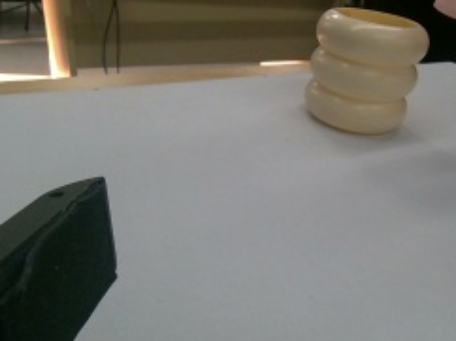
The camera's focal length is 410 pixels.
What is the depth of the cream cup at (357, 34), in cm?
36.6
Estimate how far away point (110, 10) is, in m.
1.419
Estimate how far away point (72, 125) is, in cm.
33.6
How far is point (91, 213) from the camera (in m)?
0.081
